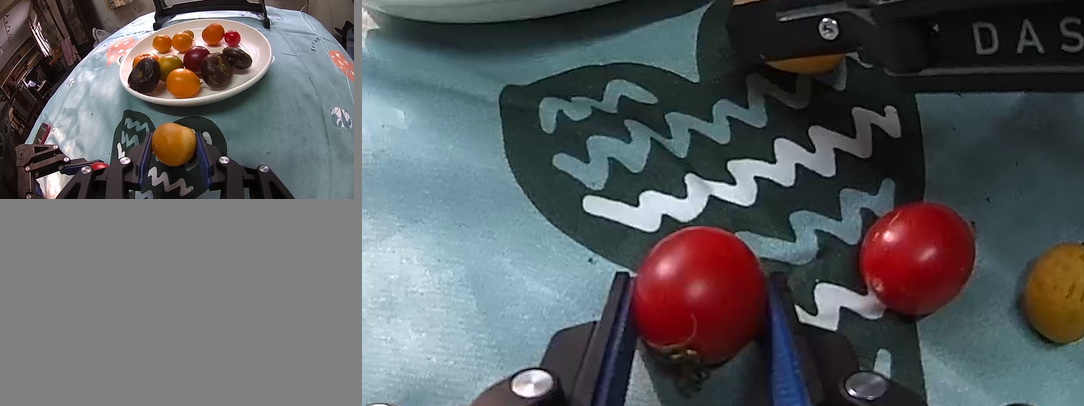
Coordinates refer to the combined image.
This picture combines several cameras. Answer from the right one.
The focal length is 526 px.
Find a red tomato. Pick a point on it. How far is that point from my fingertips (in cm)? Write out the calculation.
Where the fingertips would meet: at (696, 289), depth ≈ 13.1 cm
Red tomato: at (700, 294), depth ≈ 10.4 cm
Ahead = object depth − fingertip depth = 10.4 − 13.1 = -2.7 cm
Right of the fingertips ≈ 0.1 cm
Down from the fingertips ≈ -0.6 cm
Distance = √(ahead² + right² + down²) = √((-2.7)² + 0.1² + (-0.6)²) = 2.8 cm
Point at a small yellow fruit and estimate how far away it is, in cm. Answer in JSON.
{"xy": [1066, 292], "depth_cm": 10.9}
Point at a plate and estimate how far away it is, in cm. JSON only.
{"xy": [561, 0], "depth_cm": 16.8}
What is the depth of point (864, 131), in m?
0.17
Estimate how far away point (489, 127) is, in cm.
16.2
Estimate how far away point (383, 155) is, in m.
0.15
